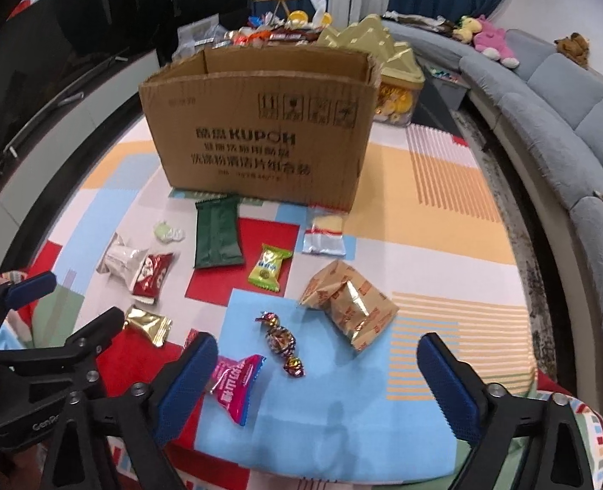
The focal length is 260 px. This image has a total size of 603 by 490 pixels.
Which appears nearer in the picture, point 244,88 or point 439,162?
point 244,88

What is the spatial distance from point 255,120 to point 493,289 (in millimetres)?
312

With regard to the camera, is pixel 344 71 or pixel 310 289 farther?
pixel 344 71

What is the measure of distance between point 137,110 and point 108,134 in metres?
0.305

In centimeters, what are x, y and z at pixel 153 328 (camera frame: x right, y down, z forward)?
(-14.1, 7.6, 21.0)

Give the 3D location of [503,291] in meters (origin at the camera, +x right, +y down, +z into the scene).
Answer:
(0.239, 0.053, 0.240)

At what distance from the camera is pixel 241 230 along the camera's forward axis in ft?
0.935

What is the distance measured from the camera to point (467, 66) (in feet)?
3.749

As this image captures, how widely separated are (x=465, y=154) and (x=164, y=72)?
48.8 cm

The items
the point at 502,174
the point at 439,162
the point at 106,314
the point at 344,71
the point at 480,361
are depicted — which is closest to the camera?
the point at 106,314

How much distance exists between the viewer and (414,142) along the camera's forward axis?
15.59 inches

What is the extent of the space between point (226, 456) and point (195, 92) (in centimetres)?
31.6

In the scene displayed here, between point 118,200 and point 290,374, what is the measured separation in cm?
34.2

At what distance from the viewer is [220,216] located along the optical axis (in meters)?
0.284

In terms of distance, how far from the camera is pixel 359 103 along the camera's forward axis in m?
0.184

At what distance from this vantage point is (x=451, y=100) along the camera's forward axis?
1328mm

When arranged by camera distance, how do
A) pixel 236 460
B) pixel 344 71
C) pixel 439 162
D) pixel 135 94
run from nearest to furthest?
pixel 236 460
pixel 344 71
pixel 439 162
pixel 135 94

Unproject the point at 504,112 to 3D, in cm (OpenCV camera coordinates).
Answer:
(92.3, -63.8, 82.4)

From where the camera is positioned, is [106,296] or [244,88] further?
[106,296]

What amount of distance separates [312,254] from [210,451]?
213mm

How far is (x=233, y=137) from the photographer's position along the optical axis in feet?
0.776

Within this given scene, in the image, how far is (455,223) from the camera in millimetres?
295

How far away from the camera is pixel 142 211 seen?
0.305 metres
